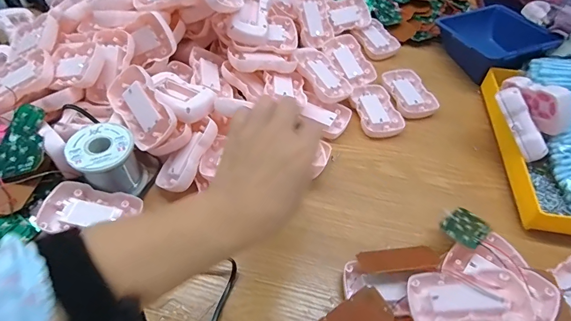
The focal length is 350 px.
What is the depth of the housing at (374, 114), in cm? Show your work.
Edges: (365, 85), (389, 137)
True span ≈ 7.8 cm
Span in the image = √((389 − 365)² + (137 − 85)²) = 57 px
Depth = focal length × true span / span in the image = 350 × 7.8 / 57 = 47.9 cm
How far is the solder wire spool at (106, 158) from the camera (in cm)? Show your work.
Edges: (67, 162), (141, 163)
True span ≈ 7.7 cm
Span in the image = √((141 − 67)² + (163 − 162)²) = 74 px
Depth = focal length × true span / span in the image = 350 × 7.7 / 74 = 36.4 cm
